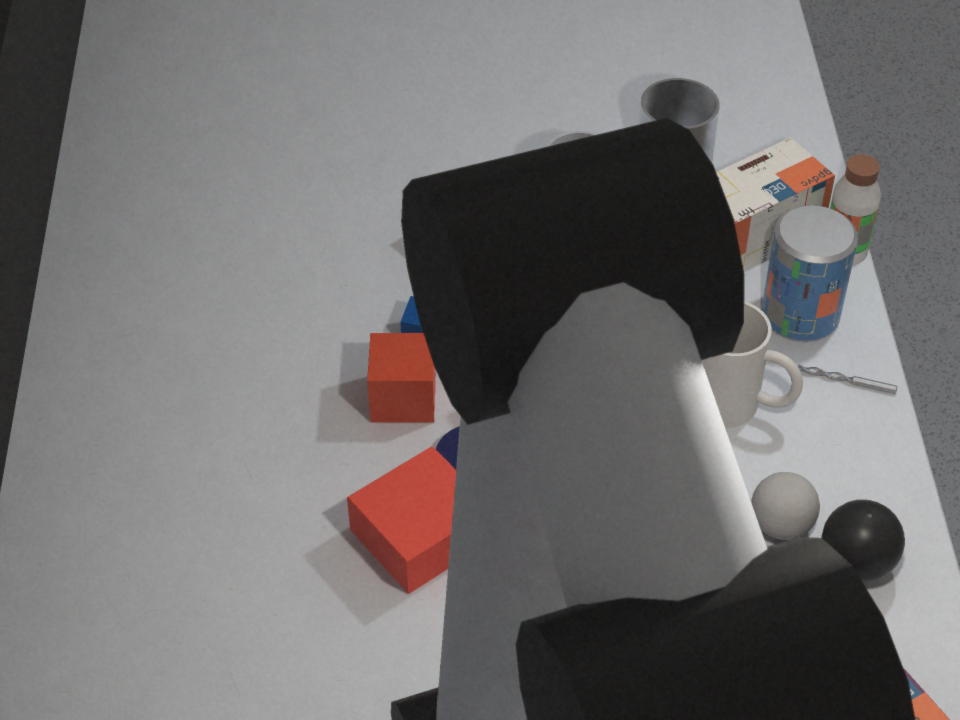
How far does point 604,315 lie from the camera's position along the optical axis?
26.37 inches

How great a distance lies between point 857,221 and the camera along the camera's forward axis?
63.98 inches

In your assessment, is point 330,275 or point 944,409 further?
point 944,409

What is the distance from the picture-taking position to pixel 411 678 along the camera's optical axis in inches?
53.68

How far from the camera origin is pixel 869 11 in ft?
10.517

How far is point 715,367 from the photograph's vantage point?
1478 mm

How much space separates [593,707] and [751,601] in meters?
0.072

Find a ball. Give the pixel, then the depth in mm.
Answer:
(866, 537), 1378 mm

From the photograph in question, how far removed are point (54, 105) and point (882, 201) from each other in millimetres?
1555

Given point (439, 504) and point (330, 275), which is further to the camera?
point (330, 275)

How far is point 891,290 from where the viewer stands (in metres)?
2.724

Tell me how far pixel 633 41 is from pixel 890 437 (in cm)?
59.7

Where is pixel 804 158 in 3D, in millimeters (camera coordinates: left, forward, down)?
(-312, 1657, -194)

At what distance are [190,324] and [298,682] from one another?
408 mm

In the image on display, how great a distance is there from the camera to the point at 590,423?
652 millimetres

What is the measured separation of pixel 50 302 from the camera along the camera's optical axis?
5.379ft

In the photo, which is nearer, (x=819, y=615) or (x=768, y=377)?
(x=819, y=615)

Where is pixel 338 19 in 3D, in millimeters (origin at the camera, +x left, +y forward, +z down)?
(159, 1931, -382)
